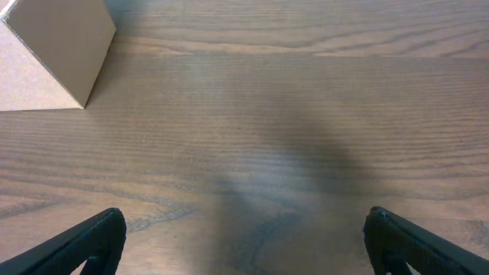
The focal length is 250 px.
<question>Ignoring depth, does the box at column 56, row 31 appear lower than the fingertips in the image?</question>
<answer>No.</answer>
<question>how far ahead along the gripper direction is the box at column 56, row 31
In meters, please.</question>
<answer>Approx. 0.158 m.</answer>
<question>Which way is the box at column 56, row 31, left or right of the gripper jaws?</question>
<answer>Left.</answer>
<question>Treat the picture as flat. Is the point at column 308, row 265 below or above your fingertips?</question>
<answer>Below.</answer>
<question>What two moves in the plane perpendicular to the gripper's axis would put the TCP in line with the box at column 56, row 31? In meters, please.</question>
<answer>0.162 m left and 0.065 m up.</answer>
